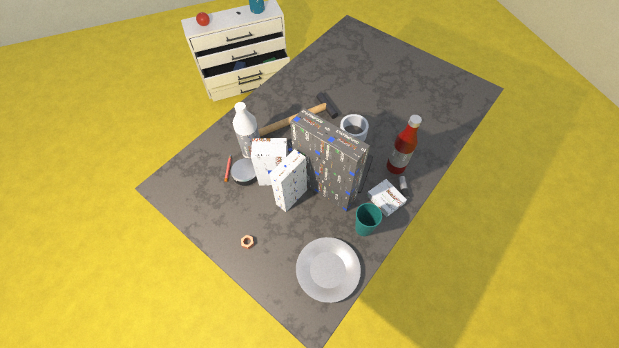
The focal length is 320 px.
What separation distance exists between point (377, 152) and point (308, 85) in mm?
378

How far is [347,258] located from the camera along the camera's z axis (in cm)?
87.5

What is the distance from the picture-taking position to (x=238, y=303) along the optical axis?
162.3 centimetres

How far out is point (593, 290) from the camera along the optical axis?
164.3cm

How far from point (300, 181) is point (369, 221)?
0.226 m

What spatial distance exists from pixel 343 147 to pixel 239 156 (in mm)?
445

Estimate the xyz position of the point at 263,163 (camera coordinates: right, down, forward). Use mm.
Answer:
(-127, -29, 891)

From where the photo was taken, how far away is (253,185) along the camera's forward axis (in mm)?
1002

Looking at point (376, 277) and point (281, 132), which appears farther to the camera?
point (376, 277)

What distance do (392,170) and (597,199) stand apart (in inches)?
66.58

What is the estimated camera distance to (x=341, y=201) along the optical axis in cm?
91.8

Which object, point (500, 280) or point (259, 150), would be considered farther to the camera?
point (500, 280)

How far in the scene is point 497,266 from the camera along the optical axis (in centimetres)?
170.6

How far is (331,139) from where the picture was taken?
2.446ft

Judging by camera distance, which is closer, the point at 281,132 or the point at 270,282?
the point at 270,282

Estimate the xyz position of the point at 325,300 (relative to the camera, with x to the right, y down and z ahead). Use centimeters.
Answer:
(3.9, 31.9, 81.3)

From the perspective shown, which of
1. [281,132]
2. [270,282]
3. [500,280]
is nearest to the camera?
[270,282]

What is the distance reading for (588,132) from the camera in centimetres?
215.0

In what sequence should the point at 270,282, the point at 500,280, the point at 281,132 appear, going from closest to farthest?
the point at 270,282, the point at 281,132, the point at 500,280

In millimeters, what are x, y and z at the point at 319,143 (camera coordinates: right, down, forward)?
(24, -71, 764)

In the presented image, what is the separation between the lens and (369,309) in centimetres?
160.4

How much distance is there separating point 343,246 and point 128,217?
150.1 centimetres

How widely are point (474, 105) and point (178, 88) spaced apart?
6.585ft
